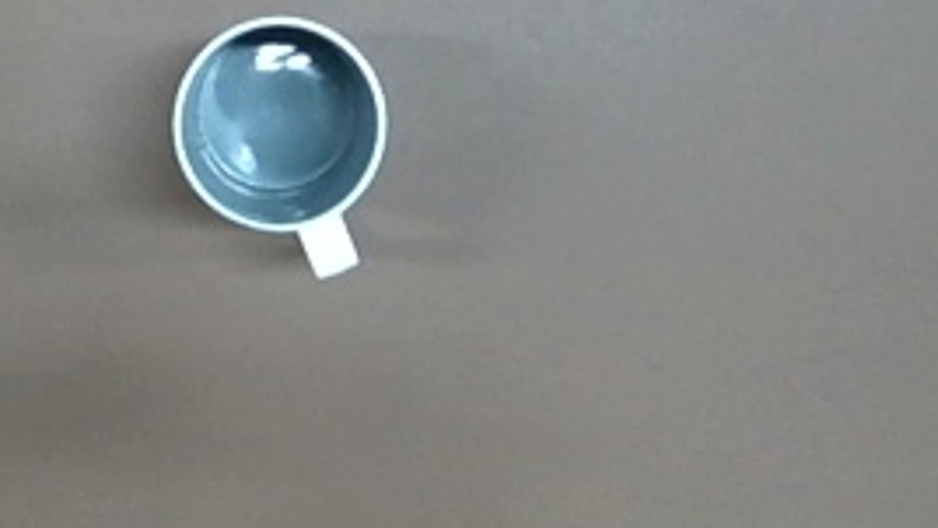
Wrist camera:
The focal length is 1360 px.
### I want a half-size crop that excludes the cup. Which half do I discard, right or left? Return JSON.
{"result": "left"}

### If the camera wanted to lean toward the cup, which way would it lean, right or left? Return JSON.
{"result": "left"}

